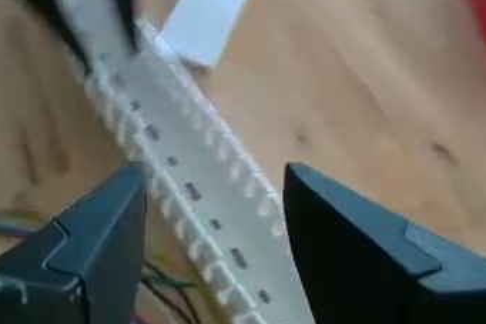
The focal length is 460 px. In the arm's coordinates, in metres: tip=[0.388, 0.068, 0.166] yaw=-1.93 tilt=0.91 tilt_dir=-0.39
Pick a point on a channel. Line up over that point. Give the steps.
Channel: pixel (176, 162)
Where the gripper would land: (182, 301)
Gap right in the image ≈ -0.004 m
Gap up in the image ≈ 0.084 m
Image right, in the arm's axes = (cos(yaw), sin(yaw)) = (cos(-1.93), sin(-1.93)) = (-0.352, -0.936)
Image up, in the arm's axes = (-sin(yaw), cos(yaw)) = (0.936, -0.352)
Move = gap right * image right + gap up * image up = -0.004 * (-0.352, -0.936) + 0.084 * (0.936, -0.352) = (0.080, -0.026) m
Target = tip + move = (0.388, 0.068) + (0.080, -0.026) = (0.468, 0.042) m
Distance to move = sqrt(0.080^2 + (-0.026)^2) = 0.084 m
Lined up to begin with (within 0.02 m)? 0.084 >= 0.02, so no
